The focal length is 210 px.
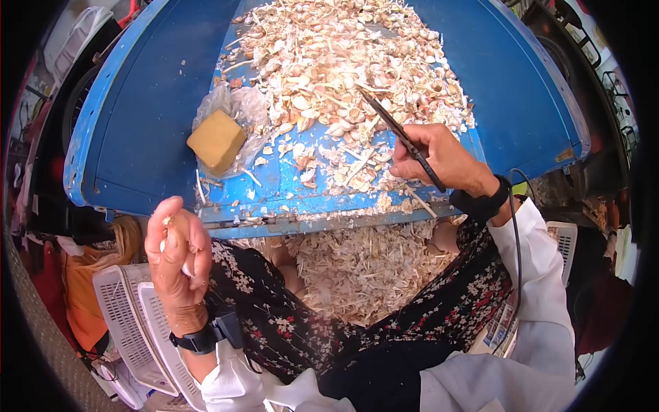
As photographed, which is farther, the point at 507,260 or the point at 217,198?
the point at 217,198

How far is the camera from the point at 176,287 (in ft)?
0.493

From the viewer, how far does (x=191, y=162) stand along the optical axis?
0.339 meters

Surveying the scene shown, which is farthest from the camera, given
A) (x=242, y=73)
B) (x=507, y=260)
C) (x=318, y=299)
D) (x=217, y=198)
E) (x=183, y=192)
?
(x=318, y=299)

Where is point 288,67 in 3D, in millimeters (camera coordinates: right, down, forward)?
(-72, -257, 361)

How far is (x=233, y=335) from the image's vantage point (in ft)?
0.712

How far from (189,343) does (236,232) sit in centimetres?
19.9

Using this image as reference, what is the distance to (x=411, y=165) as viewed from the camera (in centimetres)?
24.1

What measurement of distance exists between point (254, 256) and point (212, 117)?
26.5 cm

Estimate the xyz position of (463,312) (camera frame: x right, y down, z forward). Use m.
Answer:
(0.242, 0.202, 0.264)

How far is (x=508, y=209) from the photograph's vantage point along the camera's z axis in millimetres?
188

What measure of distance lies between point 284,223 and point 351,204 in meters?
0.111

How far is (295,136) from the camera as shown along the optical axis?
36.3cm

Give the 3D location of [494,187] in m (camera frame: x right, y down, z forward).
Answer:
(0.206, -0.011, 0.193)

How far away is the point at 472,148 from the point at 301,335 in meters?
0.497

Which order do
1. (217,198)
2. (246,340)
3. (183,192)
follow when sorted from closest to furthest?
(246,340) < (183,192) < (217,198)

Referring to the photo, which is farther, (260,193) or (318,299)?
(318,299)

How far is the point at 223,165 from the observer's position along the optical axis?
0.333 m

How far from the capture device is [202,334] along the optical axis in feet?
0.615

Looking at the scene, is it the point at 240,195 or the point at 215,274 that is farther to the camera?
the point at 240,195

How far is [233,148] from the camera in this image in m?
0.336

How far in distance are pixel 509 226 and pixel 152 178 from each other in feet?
1.611

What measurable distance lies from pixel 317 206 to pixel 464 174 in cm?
22.0
